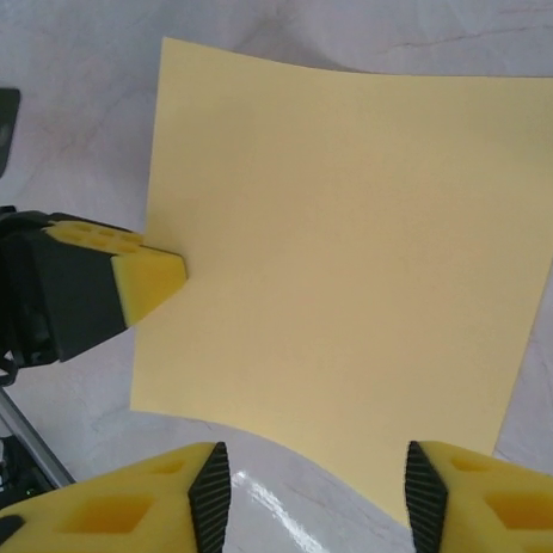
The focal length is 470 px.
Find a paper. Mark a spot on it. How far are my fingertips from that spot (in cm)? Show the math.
Where the fingertips would meet: pixel (317, 465), depth ≈ 9.3 cm
Paper: pixel (363, 239), depth ≈ 21.6 cm
Forward = object depth − fingertip depth = 21.6 − 9.3 = 12.3 cm
Right of the fingertips ≈ 2.3 cm
Down from the fingertips ≈ -5.8 cm
Total distance = √(forward² + right² + down²) = √(12.3² + 2.3² + (-5.8)²) = 13.8 cm
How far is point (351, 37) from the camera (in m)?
0.212
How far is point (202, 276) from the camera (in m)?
0.254
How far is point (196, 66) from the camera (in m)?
0.248
